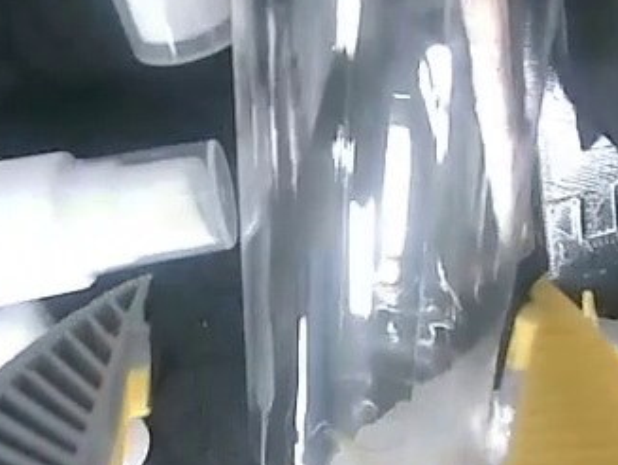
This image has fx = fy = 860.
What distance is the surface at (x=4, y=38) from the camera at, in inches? 5.5 in
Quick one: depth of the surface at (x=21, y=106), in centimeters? 14.6 cm
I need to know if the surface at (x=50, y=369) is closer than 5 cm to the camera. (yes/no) no
